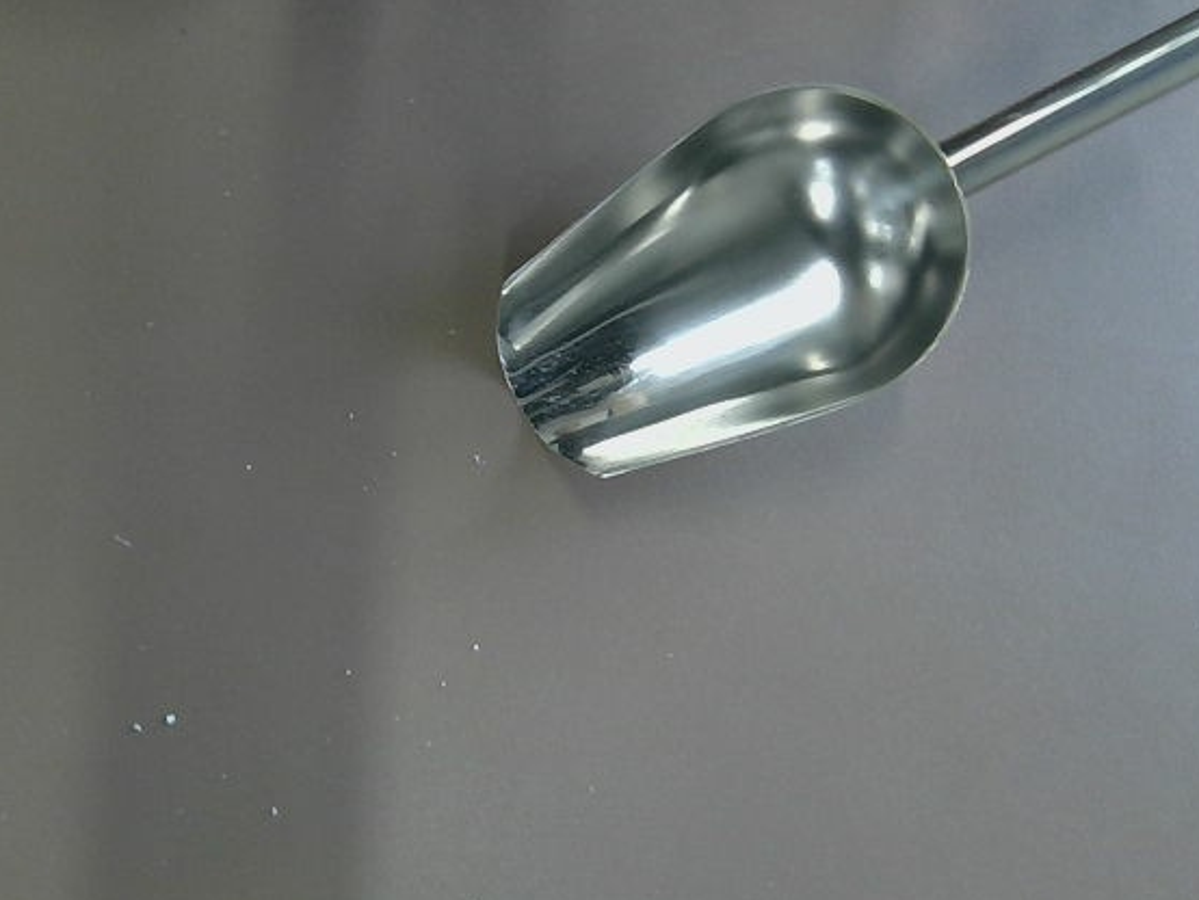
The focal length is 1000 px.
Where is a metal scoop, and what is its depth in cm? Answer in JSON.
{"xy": [778, 265], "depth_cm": 31.8}
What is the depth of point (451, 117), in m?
0.33
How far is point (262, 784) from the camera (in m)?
0.33
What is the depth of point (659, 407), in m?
0.32
